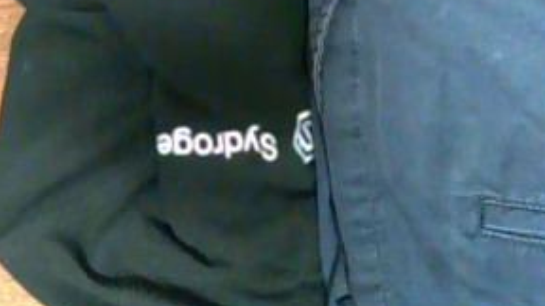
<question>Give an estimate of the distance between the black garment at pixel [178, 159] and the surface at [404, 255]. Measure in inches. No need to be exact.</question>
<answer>4</answer>
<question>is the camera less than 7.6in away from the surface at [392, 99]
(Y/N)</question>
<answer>N</answer>
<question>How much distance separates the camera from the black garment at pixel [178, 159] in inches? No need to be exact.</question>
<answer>10</answer>
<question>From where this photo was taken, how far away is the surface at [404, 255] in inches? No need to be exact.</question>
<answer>10</answer>
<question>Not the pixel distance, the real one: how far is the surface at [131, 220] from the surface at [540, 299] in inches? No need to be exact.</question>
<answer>7</answer>
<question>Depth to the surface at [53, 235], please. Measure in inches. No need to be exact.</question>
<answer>10</answer>
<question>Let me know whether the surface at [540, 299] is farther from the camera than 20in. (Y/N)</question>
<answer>N</answer>
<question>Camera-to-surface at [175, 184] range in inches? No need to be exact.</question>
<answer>10</answer>
